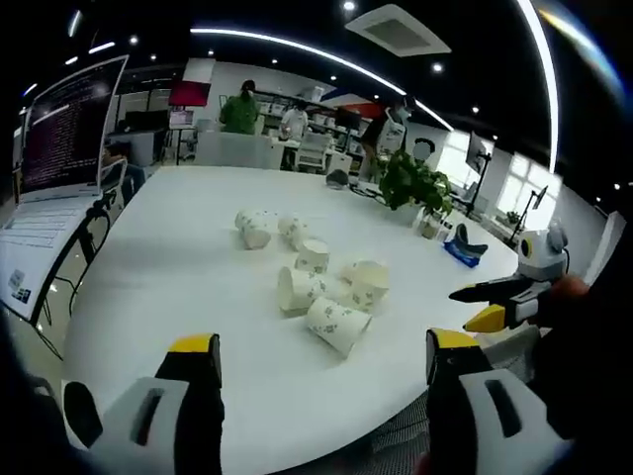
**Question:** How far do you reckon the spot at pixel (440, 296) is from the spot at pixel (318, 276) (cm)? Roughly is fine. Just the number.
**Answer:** 36

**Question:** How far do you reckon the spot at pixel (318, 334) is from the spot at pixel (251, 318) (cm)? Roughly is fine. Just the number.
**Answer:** 11

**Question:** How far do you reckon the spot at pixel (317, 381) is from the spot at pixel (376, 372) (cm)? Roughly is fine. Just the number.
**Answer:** 9

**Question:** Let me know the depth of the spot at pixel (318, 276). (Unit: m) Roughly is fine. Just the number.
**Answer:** 0.35

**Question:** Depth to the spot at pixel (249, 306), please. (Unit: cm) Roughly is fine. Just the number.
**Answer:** 32

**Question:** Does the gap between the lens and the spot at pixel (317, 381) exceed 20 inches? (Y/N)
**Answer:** N

